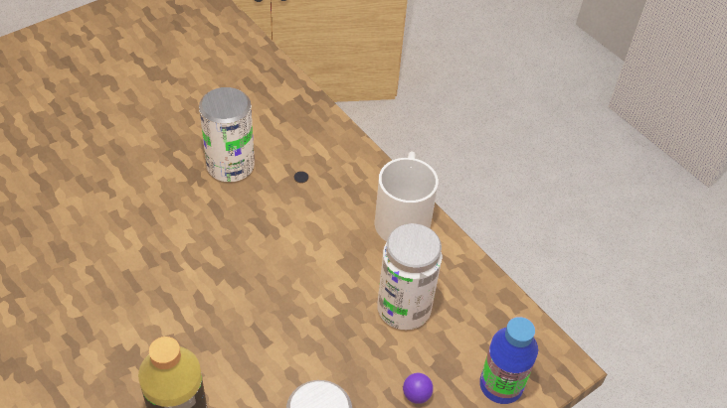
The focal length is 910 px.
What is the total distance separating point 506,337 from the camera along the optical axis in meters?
0.98

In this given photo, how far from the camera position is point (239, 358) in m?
1.07

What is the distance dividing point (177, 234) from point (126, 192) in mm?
103

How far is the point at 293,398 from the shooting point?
91.0 cm

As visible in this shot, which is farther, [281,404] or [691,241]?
[691,241]

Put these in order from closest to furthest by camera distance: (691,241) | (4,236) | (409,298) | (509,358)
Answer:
(509,358) < (409,298) < (4,236) < (691,241)

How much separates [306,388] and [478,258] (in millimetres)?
356

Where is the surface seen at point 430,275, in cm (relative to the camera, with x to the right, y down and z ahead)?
(7.5, 8.0, 102.5)

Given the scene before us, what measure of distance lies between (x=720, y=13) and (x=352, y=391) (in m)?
1.49

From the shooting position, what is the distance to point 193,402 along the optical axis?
3.116 feet

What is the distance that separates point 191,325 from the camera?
109.9 centimetres

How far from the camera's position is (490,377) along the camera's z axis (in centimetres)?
102.7

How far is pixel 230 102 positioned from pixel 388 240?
298mm

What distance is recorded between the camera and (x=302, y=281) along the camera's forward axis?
45.17 inches

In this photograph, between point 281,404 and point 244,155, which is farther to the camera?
point 244,155

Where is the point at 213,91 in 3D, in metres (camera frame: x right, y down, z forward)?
(-0.194, -0.145, 1.180)

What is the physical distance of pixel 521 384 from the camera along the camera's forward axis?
40.35 inches
